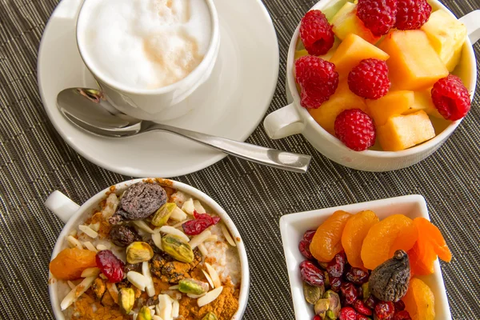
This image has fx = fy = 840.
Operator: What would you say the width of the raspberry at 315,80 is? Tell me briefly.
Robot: roughly 2.1 centimeters
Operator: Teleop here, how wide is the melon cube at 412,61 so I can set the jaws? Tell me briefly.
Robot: 2.7 centimeters or so.
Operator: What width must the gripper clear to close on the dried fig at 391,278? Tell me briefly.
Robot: Around 1.9 centimeters, I'd say.
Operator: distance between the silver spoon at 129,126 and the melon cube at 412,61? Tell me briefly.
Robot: Roughly 16.2 centimeters.
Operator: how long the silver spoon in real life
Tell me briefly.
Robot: 14.7 centimeters, roughly.
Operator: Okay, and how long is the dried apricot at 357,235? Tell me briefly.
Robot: Roughly 2.9 centimeters at its longest.
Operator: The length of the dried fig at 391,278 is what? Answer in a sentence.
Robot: It's 2.7 centimeters long.
